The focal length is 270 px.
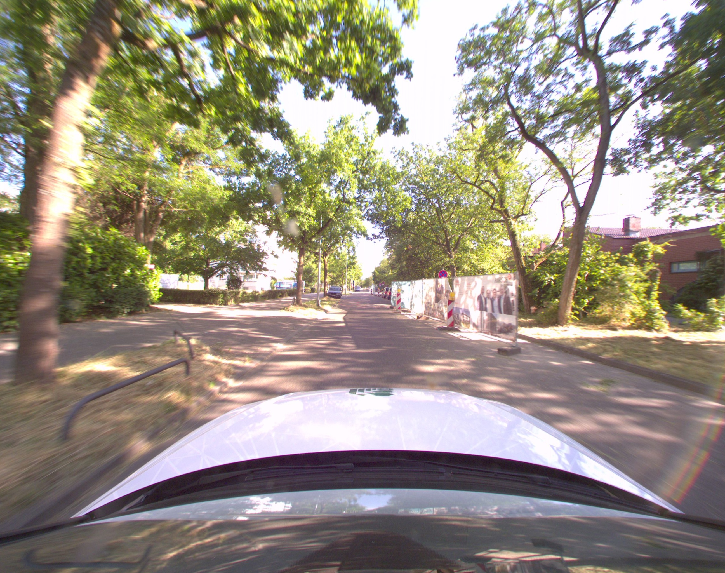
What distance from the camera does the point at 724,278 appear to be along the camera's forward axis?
16336 millimetres

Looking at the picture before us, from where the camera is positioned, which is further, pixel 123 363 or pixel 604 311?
pixel 604 311

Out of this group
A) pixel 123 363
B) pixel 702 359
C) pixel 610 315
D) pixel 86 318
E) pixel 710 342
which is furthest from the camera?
pixel 610 315

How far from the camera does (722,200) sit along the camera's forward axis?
1044 cm

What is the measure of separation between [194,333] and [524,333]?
10.3 metres

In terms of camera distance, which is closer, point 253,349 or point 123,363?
point 123,363

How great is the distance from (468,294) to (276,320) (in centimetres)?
756

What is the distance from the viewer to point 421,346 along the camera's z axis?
7077 mm

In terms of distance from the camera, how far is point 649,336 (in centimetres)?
851

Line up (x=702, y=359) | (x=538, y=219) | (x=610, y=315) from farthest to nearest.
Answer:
(x=538, y=219) → (x=610, y=315) → (x=702, y=359)

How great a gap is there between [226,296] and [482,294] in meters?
15.4

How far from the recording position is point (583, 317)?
42.1 ft

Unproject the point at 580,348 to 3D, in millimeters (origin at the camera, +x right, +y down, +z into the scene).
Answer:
(5367, 1578, 6850)

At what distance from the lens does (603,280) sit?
1119 cm

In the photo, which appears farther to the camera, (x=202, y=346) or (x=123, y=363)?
(x=202, y=346)

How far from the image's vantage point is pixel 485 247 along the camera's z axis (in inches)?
914

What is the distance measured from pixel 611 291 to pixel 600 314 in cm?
133

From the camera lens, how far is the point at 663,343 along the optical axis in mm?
7395

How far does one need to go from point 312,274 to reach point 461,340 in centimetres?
4674

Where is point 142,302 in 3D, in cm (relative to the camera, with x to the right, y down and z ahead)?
(-858, 68, 1036)

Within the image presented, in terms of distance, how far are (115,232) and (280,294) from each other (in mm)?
19560

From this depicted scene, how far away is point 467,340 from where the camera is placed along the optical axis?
312 inches

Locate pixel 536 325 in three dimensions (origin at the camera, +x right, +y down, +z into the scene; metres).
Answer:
(6.49, 1.53, 10.42)
